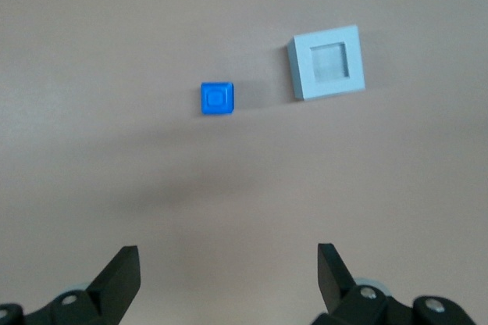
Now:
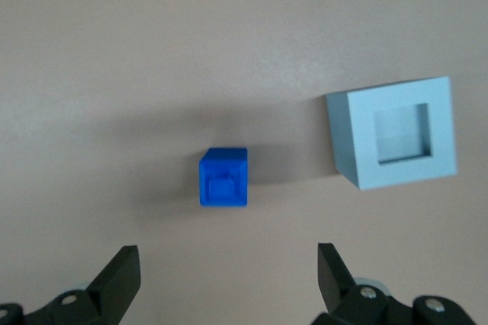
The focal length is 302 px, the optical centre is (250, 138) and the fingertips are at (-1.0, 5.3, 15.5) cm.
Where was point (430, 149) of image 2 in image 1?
[348, 73]
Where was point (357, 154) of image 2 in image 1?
[301, 75]
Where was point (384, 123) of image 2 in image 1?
[320, 58]
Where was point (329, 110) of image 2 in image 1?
[288, 54]
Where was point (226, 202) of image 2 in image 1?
[220, 110]
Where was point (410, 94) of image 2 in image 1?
[333, 37]
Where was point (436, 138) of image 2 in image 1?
[351, 65]
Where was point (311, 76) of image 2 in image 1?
[277, 32]
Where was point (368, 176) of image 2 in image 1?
[308, 90]
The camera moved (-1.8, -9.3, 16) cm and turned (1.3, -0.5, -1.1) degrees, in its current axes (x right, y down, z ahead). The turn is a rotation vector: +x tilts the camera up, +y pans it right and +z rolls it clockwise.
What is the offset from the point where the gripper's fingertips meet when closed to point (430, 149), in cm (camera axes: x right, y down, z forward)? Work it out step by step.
Match in image 1: (348, 73)
Lens distortion: small
Corrected for the turn = (348, 73) rotated by (-1.3, 0.5, 1.1) degrees = (352, 82)
Parallax in x = 352 − 430 = -78 px
Pixels from centre = 352 − 250 = 102 px
Depth = (focal length × move right − pixels from centre × move ahead) ÷ parallax = (302 × (-1.8) − 102 × 16) ÷ (-78) = (-543.6 − 1632) ÷ (-78) = -2175.6 ÷ (-78) = 27.9 cm
Right of the camera ≈ 16.9 cm
Down from the camera ≈ 1.0 cm
From the fingertips = (right, down, depth) − fingertips = (16.9, 1.0, 27.9) − (-1.0, 5.3, 15.5) = (17.9, -4.3, 12.4) cm
Between the fingers? no
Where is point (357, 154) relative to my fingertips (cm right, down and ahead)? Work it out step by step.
Match in image 1: (301, 75)
Lens distortion: small
Corrected for the turn = (301, 75) rotated by (-1.3, 0.5, 1.1) degrees = (305, 83)
Parallax in y = 83 − 154 = -71 px
Pixels from centre = 83 − 138 = -55 px
Depth = (focal length × move down − pixels from centre × move ahead) ÷ parallax = (302 × (-9.3) − (-55) × 16) ÷ (-71) = (-2808.6 − (-880)) ÷ (-71) = -1928.6 ÷ (-71) = 27.2 cm
Right of the camera ≈ 9.8 cm
Down from the camera ≈ 1.4 cm
From the fingertips = (right, down, depth) − fingertips = (9.8, 1.4, 27.2) − (-1.0, 5.3, 15.5) = (10.8, -3.9, 11.7) cm
Between the fingers? no
